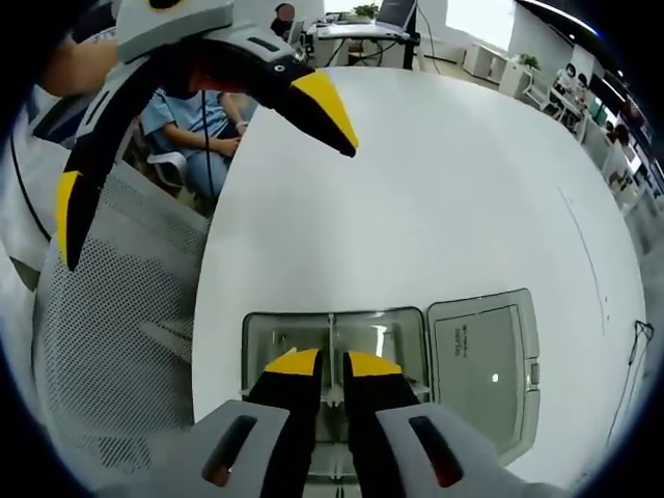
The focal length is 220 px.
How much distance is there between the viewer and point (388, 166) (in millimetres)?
241

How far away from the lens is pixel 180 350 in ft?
0.548

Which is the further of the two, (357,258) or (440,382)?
(357,258)

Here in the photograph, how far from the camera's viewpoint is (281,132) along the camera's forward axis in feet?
0.949

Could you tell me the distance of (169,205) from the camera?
0.180 meters

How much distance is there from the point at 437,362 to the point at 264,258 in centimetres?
16.9

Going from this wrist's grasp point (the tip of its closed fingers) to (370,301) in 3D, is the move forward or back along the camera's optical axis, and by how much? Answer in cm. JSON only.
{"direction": "forward", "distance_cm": 5.0}

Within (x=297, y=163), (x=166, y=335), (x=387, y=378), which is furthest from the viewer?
(x=297, y=163)

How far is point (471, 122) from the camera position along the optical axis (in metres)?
0.296

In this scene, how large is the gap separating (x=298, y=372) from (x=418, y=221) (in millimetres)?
179

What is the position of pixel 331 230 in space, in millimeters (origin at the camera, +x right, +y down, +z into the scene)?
(-1, -22, 207)

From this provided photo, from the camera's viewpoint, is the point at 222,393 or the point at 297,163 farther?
the point at 297,163

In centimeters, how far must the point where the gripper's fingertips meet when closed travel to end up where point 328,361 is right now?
3.7

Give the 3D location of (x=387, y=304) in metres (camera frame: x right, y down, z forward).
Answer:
(0.045, 0.042, 0.173)

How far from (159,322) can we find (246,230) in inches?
5.27

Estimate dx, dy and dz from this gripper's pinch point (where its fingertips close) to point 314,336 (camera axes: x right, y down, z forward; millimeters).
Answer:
(-18, 4, 38)

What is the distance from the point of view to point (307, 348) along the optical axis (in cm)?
16.0

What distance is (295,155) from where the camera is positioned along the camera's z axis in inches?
10.23

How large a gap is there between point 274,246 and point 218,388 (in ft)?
0.473

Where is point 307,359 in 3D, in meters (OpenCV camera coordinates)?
(-0.012, 0.050, 0.095)

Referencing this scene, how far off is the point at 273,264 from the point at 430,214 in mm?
163

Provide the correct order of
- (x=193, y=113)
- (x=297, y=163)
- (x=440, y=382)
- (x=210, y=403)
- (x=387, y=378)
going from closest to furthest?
(x=387, y=378) < (x=440, y=382) < (x=210, y=403) < (x=297, y=163) < (x=193, y=113)

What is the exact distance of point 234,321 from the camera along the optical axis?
0.569ft

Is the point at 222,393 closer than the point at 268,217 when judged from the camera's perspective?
Yes

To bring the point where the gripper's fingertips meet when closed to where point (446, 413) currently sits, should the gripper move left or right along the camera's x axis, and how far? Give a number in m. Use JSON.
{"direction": "right", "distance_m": 0.032}

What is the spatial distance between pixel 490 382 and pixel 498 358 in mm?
20

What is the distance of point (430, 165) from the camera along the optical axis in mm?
241
